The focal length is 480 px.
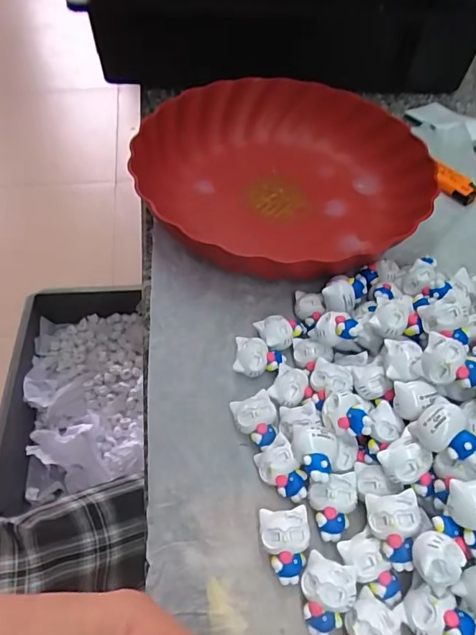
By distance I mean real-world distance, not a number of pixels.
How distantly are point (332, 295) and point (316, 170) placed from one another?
191 millimetres

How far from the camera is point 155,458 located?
0.937 ft

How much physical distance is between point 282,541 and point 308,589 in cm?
2.3

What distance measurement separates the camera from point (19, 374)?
962mm

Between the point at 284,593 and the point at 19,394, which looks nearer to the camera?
the point at 284,593

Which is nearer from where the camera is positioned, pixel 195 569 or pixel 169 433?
pixel 195 569

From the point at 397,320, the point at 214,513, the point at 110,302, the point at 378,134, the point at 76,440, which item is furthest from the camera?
the point at 110,302

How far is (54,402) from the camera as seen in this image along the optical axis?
0.994 metres

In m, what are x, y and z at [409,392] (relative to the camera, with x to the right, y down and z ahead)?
(0.093, 0.040, 0.258)

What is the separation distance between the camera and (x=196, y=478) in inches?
10.80

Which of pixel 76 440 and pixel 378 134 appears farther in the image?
pixel 76 440

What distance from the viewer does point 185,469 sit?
0.279m

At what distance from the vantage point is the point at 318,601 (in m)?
0.224

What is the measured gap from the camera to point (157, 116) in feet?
1.352

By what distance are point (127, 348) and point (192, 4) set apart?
2.433ft

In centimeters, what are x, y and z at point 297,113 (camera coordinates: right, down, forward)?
(6.1, -20.9, 48.7)

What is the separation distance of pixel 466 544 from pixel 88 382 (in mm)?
918

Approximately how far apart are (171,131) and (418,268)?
0.250 m

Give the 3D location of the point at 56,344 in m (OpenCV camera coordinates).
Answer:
(-0.411, 0.061, 1.078)

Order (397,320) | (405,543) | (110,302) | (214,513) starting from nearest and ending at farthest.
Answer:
(405,543) → (214,513) → (397,320) → (110,302)

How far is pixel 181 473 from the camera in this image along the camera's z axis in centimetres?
27.7

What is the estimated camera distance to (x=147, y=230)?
41.0cm

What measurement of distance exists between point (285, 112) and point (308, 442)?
360 mm
